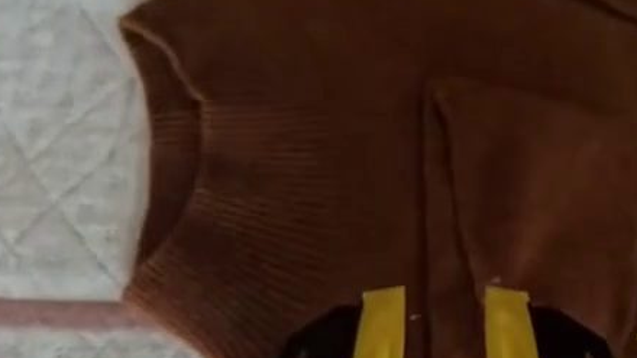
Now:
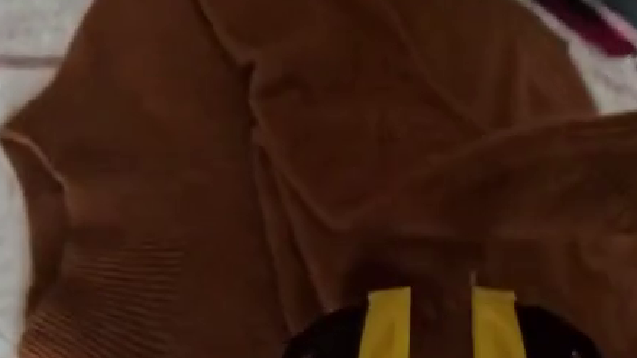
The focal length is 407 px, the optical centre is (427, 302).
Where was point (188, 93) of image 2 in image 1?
[360, 23]
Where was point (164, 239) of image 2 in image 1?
[314, 192]
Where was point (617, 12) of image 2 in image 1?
out of view
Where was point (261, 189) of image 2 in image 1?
[427, 154]
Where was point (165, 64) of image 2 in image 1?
out of view
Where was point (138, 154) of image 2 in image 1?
[295, 84]
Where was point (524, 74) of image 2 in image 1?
out of view
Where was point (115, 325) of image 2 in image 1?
[245, 283]
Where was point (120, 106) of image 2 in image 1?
[279, 22]
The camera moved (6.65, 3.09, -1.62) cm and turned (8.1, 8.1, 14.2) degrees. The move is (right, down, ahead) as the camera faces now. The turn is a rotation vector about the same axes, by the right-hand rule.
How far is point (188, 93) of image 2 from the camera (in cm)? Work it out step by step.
Same point in image 1: (360, 23)
Lens distortion: too large to triangulate
Estimated depth ~ 26.0 cm
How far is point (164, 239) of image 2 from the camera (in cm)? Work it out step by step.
Same point in image 1: (314, 192)
Lens distortion: too large to triangulate
Estimated depth ~ 23.2 cm
